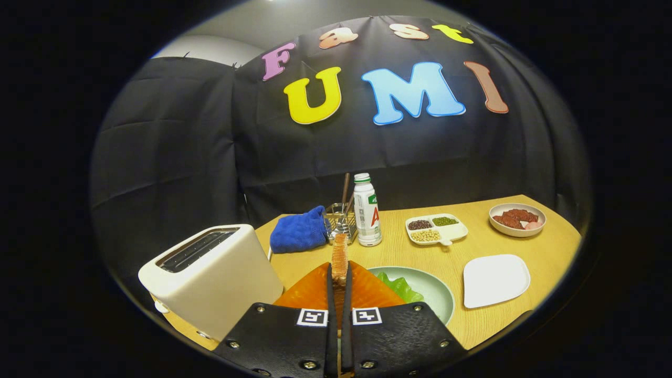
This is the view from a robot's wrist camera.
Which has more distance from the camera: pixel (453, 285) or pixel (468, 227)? Pixel (468, 227).
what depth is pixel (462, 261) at ~10.6 in.
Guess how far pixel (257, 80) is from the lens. ~30.0 in.
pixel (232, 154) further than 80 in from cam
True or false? False.
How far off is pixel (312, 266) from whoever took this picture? ~14.4 in.
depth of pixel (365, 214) ~16.3 in.
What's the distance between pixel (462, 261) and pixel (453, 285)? ~3.2 in.
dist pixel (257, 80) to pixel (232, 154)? ~23.9 in.
